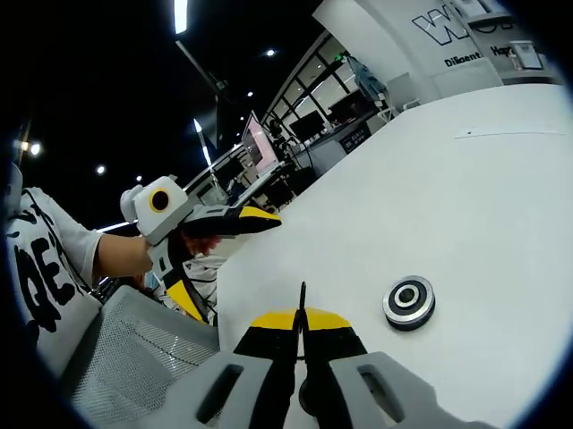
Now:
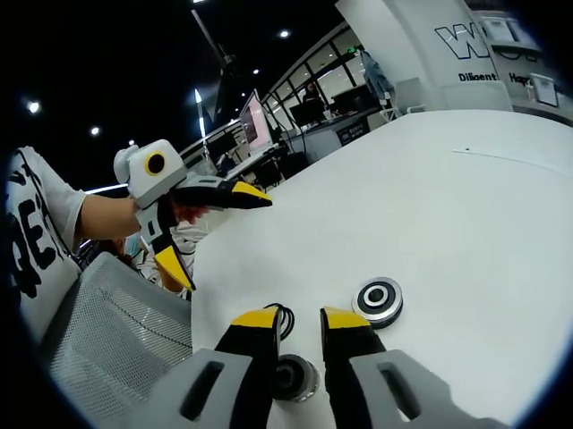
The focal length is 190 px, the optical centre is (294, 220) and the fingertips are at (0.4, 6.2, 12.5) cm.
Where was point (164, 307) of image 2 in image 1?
[191, 335]
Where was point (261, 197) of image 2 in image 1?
[269, 218]
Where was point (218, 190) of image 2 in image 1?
[225, 218]
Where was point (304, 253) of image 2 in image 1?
[325, 265]
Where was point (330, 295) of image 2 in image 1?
[357, 303]
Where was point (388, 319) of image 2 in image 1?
[422, 319]
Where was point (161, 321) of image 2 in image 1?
[190, 349]
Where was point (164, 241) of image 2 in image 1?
[174, 276]
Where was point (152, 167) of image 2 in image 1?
[157, 204]
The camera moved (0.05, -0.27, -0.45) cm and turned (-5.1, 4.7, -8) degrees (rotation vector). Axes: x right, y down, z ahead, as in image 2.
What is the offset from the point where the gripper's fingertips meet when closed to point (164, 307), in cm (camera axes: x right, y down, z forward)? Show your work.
Same point in image 1: (191, 335)
Lens distortion: too large to triangulate
Depth ≈ 23.8 cm
Right of the camera ≈ -21.9 cm
Down from the camera ≈ 14.7 cm
From the fingertips = (right, down, depth) - fingertips = (-21.9, 14.7, 23.8) - (0.4, 6.2, 12.5) = (-22.3, 8.5, 11.3) cm
Between the fingers? no
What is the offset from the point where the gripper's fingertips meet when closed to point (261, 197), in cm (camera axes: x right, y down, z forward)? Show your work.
Same point in image 1: (269, 218)
Lens distortion: small
Corrected for the turn = (269, 218) rotated by (5.1, -4.7, 8) degrees = (255, 196)
Disparity in x = 255 - 261 = -6 px, too small to triangulate
Depth ≈ 20.7 cm
Right of the camera = (x - centre x) · depth / focal length = (261 - 294) · 20.7 / 190 = -3.6 cm
Down from the camera = (y - centre y) · depth / focal length = (197 - 220) · 20.7 / 190 = -2.5 cm
From the fingertips = (right, down, depth) - fingertips = (-3.6, -2.5, 20.7) - (0.4, 6.2, 12.5) = (-4.0, -8.7, 8.2) cm
Between the fingers? no
